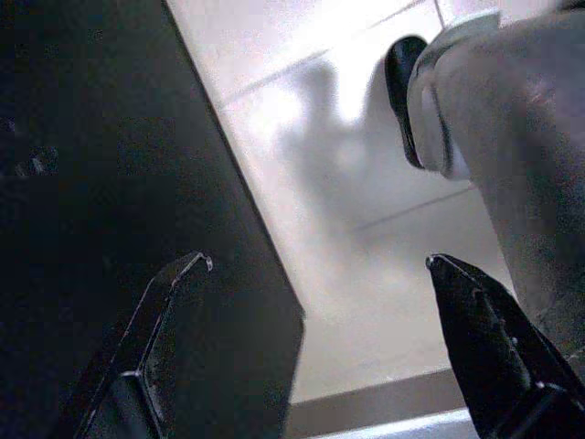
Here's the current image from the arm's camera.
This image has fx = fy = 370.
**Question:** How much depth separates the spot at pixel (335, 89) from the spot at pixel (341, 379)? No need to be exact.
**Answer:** by 0.16 m

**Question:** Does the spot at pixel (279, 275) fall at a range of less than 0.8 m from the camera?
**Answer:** yes

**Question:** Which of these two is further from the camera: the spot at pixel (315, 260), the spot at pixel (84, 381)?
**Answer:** The farther one is the spot at pixel (315, 260).

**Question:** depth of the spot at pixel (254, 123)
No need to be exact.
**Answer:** 0.60 m.

